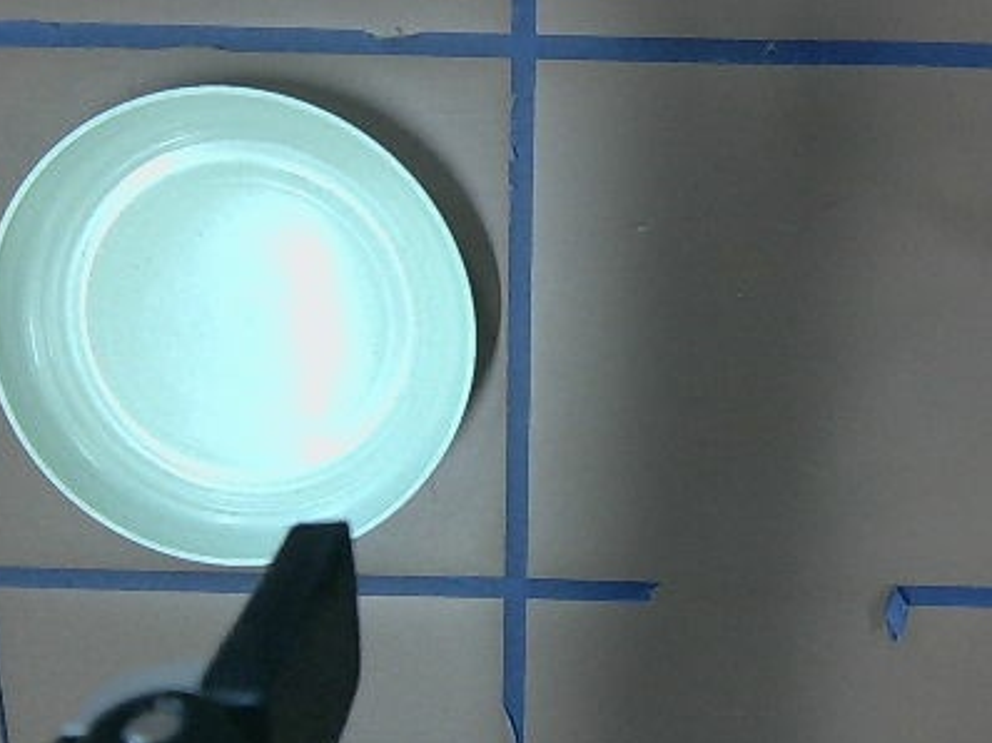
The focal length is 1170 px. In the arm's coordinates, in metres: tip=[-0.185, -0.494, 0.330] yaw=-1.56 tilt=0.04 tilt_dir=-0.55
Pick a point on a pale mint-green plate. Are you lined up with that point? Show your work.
Pale mint-green plate: at (230, 325)
Spot straight below the gripper: (646, 230)
Offset right in the picture ≈ -0.176 m
Offset up in the picture ≈ -0.036 m
Picture right, in the arm's axes = (cos(yaw), sin(yaw)) = (cos(-1.56), sin(-1.56)) = (0.011, -1.000)
Picture up, in the arm's axes = (-sin(yaw), cos(yaw)) = (1.000, 0.011)
Move = offset right × picture right + offset up × picture up = -0.176 × (0.011, -1.000) + (-0.036) × (1.000, 0.011) = (-0.038, 0.176) m
Goal = tip + move = (-0.185, -0.494) + (-0.038, 0.176) = (-0.223, -0.318) m
Distance to move = √((-0.038)² + 0.176²) = 0.180 m
Lined up (within 0.02 m)? 0.180 ≥ 0.02, so no
